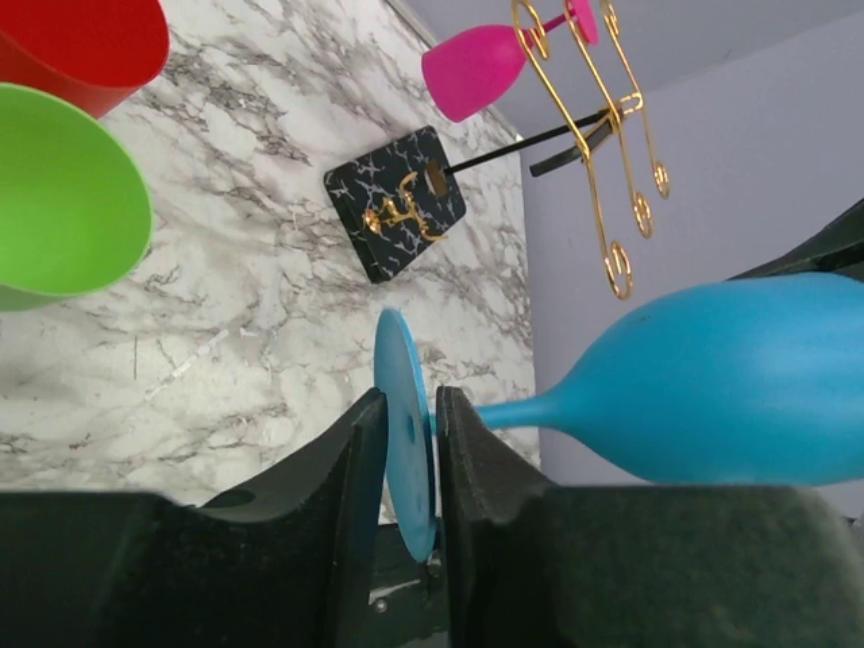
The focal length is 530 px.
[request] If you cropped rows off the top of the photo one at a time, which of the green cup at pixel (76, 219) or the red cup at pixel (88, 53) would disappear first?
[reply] the red cup
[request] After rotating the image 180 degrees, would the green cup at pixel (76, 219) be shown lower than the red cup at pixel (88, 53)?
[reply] no
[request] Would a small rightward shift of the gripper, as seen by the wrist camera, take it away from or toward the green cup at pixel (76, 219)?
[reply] away from
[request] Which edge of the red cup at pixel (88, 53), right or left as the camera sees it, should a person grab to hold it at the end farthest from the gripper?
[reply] left
